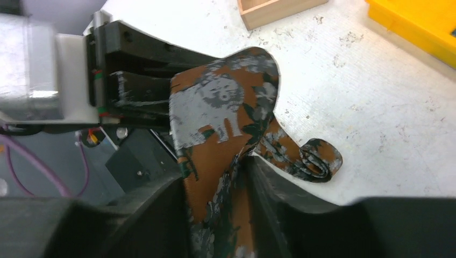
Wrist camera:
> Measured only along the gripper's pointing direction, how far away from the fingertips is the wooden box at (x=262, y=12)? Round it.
0.36 m
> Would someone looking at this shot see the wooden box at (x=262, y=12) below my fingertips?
no
